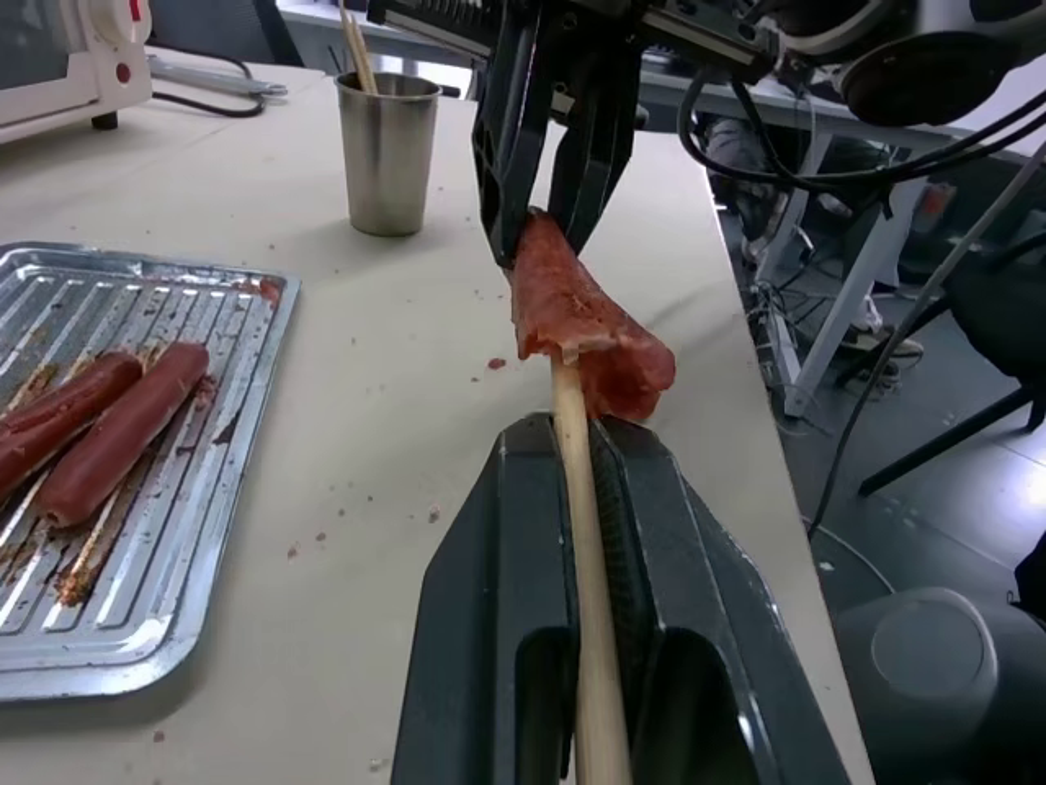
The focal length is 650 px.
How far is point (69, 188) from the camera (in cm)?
41.4
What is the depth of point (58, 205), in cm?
39.1
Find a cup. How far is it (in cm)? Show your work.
Location: (389, 151)
Edges: (387, 74), (387, 236)
Span in the image = 236 - 74 = 162 px
Real span ≈ 10.1 cm
Distance from the camera = focal length * real span / span in the image = 650 * 10.1 / 162 = 40.5 cm
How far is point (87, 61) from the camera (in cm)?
44.0
